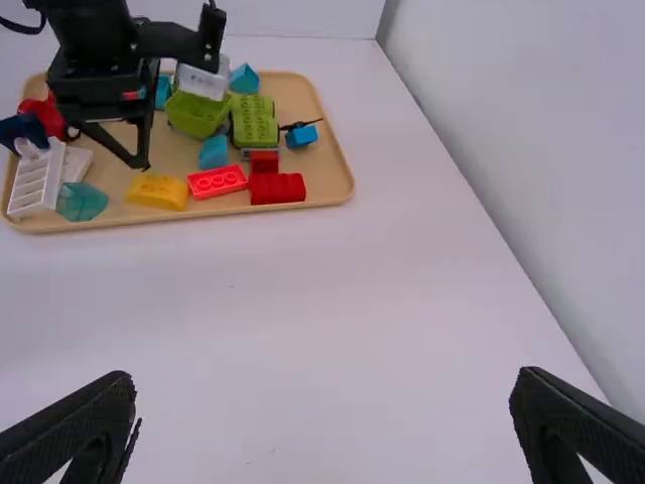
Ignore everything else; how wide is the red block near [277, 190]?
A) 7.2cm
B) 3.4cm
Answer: B
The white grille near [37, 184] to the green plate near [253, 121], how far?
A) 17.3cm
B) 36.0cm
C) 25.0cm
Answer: C
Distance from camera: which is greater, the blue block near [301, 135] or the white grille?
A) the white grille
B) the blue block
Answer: B
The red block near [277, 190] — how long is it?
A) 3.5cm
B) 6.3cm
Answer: B
